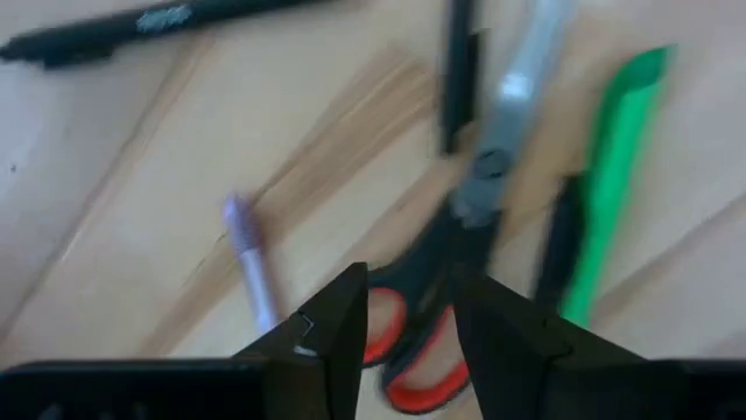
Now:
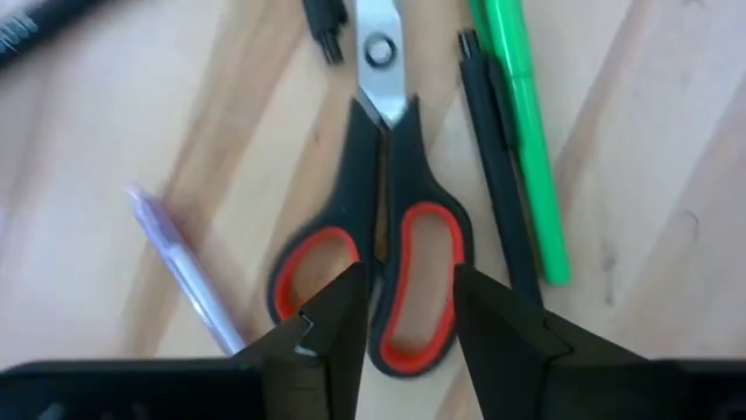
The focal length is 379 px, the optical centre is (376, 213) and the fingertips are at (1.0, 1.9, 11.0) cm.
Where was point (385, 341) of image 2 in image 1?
[399, 383]
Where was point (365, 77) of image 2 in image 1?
[467, 181]
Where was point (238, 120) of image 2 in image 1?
[344, 158]
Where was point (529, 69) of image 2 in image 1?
[611, 230]
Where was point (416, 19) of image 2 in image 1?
[536, 144]
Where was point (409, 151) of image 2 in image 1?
[475, 252]
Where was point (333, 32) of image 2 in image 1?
[455, 129]
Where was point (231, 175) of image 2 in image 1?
[317, 205]
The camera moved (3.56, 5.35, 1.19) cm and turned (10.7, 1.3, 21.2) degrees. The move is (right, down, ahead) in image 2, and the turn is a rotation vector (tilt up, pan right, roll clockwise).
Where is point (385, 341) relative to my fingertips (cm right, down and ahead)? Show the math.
Match in image 1: (399, 383)
Lens distortion: small
Without the rotation = (399, 383) rotated by (-10.7, -1.3, -21.2) degrees = (472, 453)
Parallax in y = 453 - 341 = 112 px
Pixels from centre = 453 - 213 = 240 px
Depth = (focal length · move down - pixels from centre · move ahead) / parallax = (379 · 5.35 - 240 · 1.19) / 112 = (2027.65 - 285.6) / 112 = 1742.05 / 112 = 15.6 cm
Right of the camera = (x - centre x) · depth / focal length = (385 - 376) · 15.6 / 379 = 0.4 cm
Down from the camera = (y - centre y) · depth / focal length = (341 - 213) · 15.6 / 379 = 5.3 cm
Offset = (right, down, depth) - fingertips = (0.4, 5.3, 15.6) - (1.0, 1.9, 11.0) = (-0.6, 3.4, 4.6) cm
Would the fingertips close on that exact spot? no
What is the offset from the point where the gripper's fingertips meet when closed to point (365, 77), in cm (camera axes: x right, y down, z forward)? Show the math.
Match in image 1: (467, 181)
Lens distortion: small
Without the rotation = (467, 181) rotated by (-10.7, -1.3, -21.2) degrees = (453, 221)
Parallax in y = 221 - 77 = 144 px
Pixels from centre = 221 - 213 = 8 px
Depth = (focal length · move down - pixels from centre · move ahead) / parallax = (379 · 5.35 - 8 · 1.19) / 144 = (2027.65 - 9.52) / 144 = 2018.13 / 144 = 14.0 cm
Right of the camera = (x - centre x) · depth / focal length = (365 - 376) · 14.0 / 379 = -0.4 cm
Down from the camera = (y - centre y) · depth / focal length = (77 - 213) · 14.0 / 379 = -5.0 cm
Offset = (right, down, depth) - fingertips = (-0.4, -5.0, 14.0) - (1.0, 1.9, 11.0) = (-1.4, -6.9, 3.0) cm
Would the fingertips close on that exact spot? no
